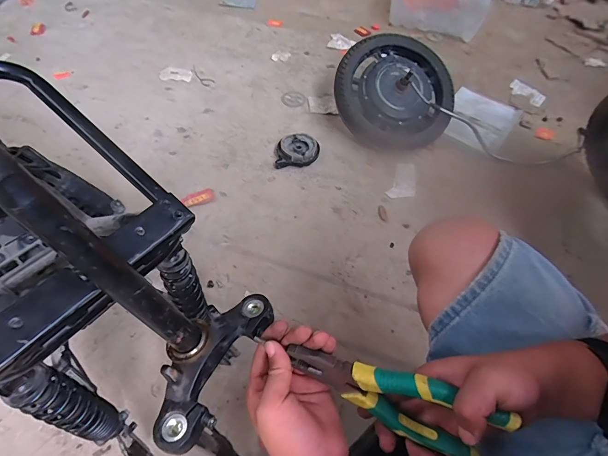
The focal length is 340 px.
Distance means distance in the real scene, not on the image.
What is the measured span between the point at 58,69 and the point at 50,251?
1176mm

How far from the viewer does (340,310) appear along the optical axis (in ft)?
2.591

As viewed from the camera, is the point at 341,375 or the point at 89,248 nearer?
the point at 89,248

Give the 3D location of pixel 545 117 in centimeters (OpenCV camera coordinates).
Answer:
(103.3, -47.5, 143.8)

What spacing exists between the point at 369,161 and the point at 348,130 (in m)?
0.156

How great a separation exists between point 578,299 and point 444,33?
207.6 cm

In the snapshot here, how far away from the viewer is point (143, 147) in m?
1.106

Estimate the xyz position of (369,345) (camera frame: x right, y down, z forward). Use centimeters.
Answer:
(14.5, 26.0, 74.8)

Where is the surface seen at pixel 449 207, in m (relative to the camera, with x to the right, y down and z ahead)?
(0.483, -0.069, 1.113)

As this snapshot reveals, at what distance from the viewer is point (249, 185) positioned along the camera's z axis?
1.009 meters

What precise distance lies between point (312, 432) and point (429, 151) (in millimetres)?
1065

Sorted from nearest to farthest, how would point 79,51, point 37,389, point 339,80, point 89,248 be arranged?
point 89,248
point 37,389
point 339,80
point 79,51

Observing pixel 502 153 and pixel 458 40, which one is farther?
pixel 458 40

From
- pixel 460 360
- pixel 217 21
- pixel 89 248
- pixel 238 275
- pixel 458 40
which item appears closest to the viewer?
pixel 89 248

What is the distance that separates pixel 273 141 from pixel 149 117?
0.455 meters

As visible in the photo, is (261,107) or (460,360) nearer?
(460,360)

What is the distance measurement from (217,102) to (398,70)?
0.662m

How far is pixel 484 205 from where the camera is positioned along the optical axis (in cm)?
112.0

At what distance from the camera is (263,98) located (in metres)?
1.295

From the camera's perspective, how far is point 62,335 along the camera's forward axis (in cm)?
27.0

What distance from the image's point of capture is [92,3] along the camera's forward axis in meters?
1.721

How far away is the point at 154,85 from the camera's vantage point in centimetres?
130.9

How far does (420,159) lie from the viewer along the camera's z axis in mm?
1142
